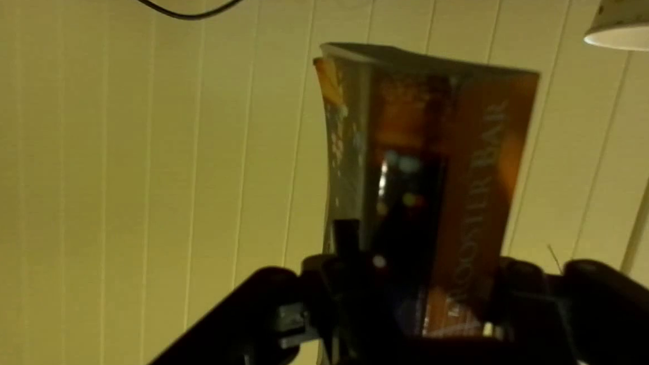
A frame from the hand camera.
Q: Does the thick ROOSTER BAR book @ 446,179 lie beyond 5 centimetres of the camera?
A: Yes
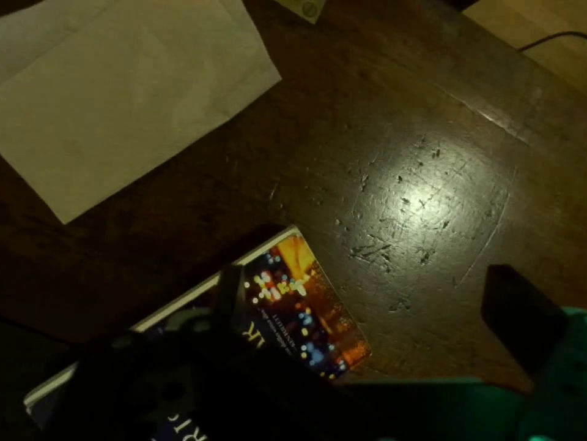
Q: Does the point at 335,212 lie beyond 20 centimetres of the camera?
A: Yes
